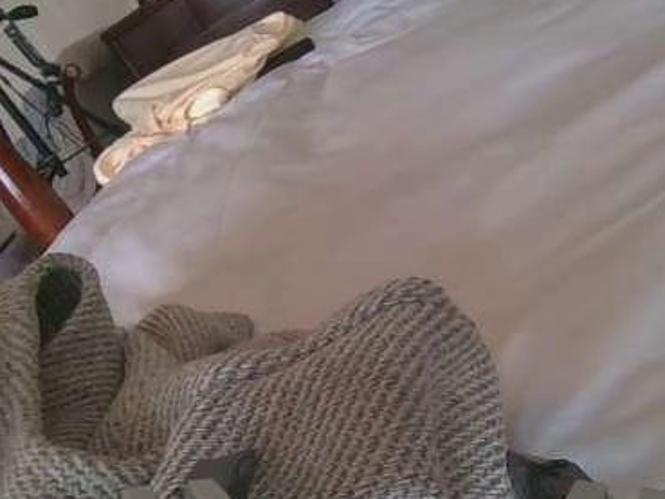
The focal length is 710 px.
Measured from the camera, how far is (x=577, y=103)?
18.90 inches

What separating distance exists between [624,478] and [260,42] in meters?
1.257

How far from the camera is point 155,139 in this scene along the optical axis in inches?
54.94

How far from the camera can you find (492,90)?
23.43 inches

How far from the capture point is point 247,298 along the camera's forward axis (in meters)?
0.509

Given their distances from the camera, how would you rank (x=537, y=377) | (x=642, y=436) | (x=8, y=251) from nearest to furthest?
(x=642, y=436) → (x=537, y=377) → (x=8, y=251)

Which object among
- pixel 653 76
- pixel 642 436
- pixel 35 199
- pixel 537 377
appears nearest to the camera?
pixel 642 436

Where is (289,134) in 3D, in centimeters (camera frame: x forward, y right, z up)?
(83.4, -5.0, 13.2)

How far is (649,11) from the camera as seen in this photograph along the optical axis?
54.3 cm

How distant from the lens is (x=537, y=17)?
688mm

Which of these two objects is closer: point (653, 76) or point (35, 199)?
point (653, 76)

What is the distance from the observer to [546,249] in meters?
0.362

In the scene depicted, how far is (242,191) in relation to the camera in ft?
2.374

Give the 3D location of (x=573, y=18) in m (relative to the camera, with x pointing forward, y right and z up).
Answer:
(0.624, 0.209, 0.199)

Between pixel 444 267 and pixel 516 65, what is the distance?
0.283 m

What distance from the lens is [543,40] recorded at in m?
0.627

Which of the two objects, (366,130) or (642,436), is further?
(366,130)

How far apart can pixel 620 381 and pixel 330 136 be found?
52.0 centimetres

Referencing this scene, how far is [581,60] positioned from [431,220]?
191 millimetres

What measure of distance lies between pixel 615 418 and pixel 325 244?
0.974 ft

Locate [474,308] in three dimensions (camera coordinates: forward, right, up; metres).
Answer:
(0.355, 0.072, -0.030)

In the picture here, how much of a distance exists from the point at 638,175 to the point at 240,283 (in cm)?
29.4
